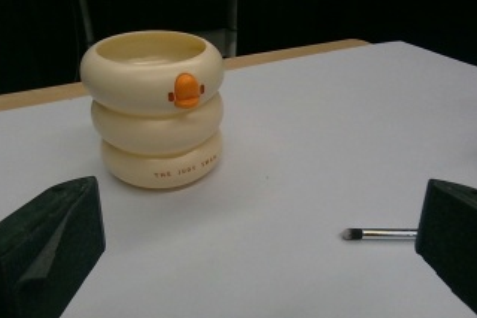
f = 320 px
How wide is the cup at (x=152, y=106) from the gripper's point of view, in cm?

Probably around 9.6 centimetres.

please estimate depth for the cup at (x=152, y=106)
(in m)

Approximately 0.208 metres.

